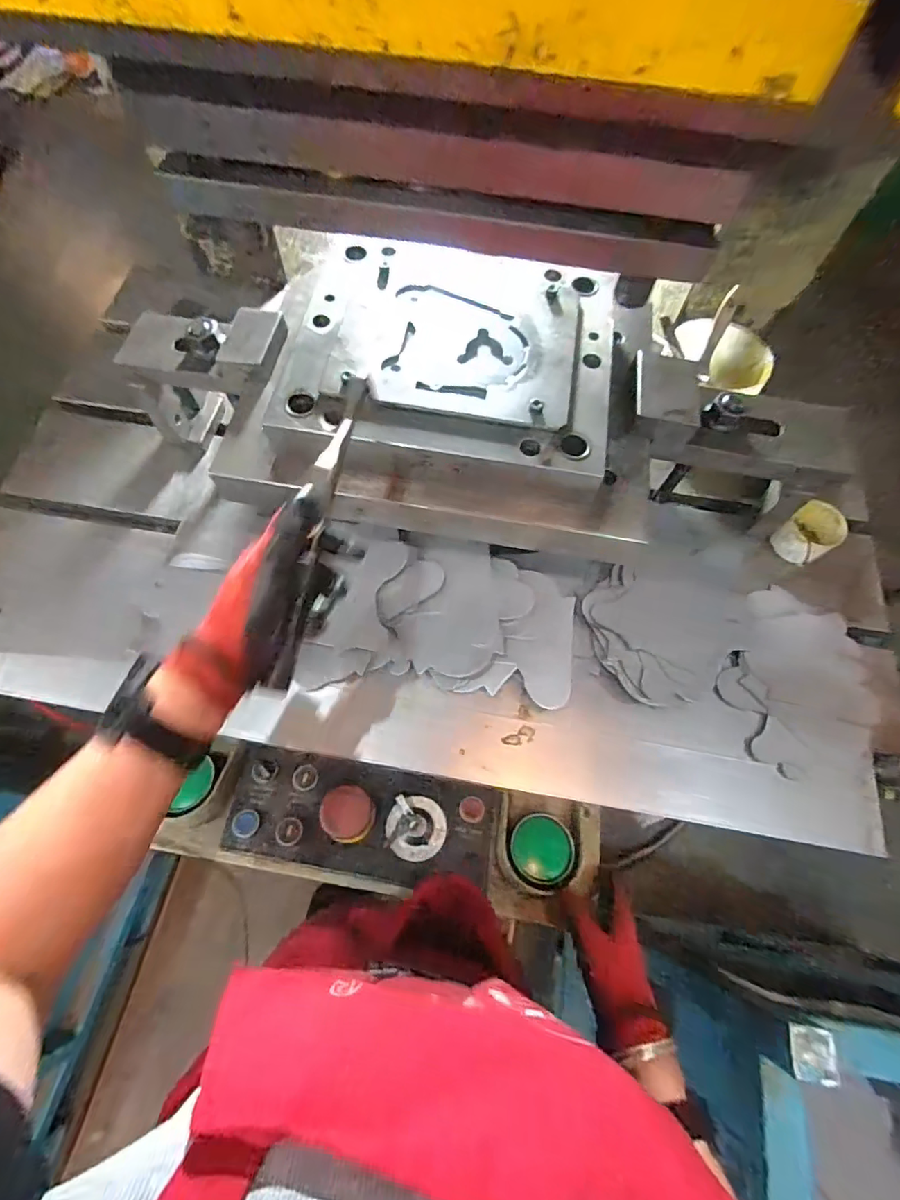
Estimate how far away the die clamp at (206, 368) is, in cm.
63.0
